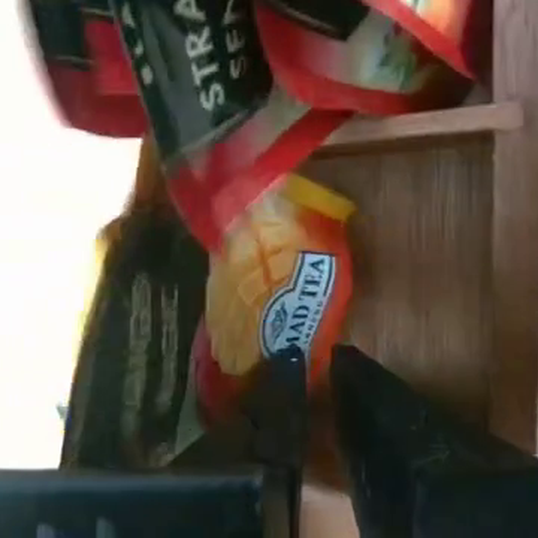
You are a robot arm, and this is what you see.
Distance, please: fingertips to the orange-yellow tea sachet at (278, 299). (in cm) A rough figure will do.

~2 centimetres.

